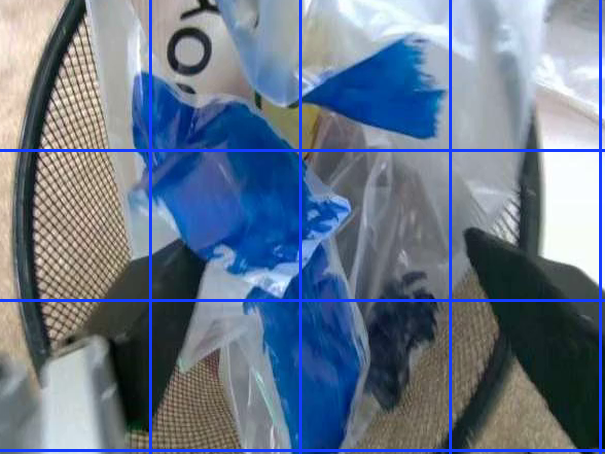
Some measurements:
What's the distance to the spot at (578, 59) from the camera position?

Approximately 0.319 m

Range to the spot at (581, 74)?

Approximately 0.323 m

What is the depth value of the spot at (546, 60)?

Approximately 0.333 m

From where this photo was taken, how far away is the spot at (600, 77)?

Approximately 0.316 m

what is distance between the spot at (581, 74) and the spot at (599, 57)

Approximately 0.016 m

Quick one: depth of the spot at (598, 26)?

Approximately 0.300 m

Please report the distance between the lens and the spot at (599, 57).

Approximately 0.309 m

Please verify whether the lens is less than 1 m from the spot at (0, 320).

Yep

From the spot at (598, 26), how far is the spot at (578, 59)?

Approximately 0.024 m

